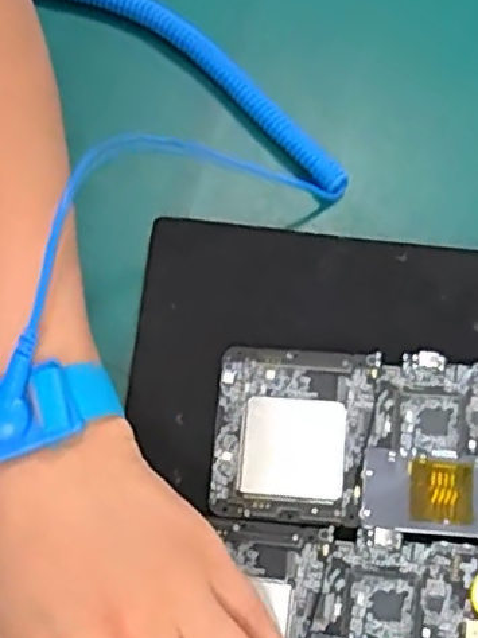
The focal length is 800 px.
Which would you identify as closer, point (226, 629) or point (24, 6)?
point (226, 629)

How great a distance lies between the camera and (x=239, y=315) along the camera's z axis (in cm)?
34.8

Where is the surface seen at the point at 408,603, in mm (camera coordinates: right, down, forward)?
(66, 110, 300)

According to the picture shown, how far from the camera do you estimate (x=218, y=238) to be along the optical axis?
14.33 inches

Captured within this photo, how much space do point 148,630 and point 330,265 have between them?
0.18 meters

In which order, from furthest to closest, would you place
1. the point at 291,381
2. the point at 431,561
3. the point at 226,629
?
the point at 291,381
the point at 431,561
the point at 226,629

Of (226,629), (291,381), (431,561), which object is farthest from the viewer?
(291,381)

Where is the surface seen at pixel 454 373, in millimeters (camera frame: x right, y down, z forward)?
(90, 23, 333)

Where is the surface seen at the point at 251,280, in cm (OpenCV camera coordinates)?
(0.5, -1.6, 35.6)

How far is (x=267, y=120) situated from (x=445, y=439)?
0.556 feet

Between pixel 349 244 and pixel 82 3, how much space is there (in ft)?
0.58

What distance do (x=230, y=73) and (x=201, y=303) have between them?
0.11 metres

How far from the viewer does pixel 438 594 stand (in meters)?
0.30

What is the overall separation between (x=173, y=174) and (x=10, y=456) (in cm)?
16.8

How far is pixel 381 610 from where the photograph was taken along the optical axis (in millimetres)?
299

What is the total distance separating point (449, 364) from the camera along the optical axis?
0.33 metres

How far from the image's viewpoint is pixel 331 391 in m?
0.33

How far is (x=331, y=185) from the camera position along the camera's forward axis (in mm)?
381

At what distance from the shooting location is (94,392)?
0.29m

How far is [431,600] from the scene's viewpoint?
29.9 centimetres

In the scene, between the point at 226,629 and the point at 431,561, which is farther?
the point at 431,561

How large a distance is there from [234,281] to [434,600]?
0.516 feet
